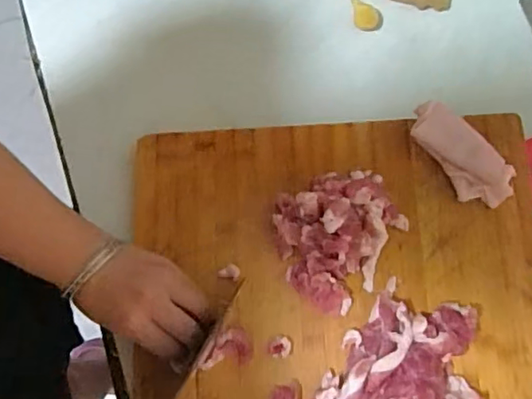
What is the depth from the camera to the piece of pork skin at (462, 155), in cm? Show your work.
Edge pixels: (416, 111), (504, 202)
Physical size parallel to the image plane ~ 11.8 cm
Apparent size = sqrt((504 - 416)**2 + (202 - 111)**2) = 127 px
Focal length ~ 570 px
Depth = focal length * physical size / apparent size = 570 * 11.8 / 127 = 53.0 cm
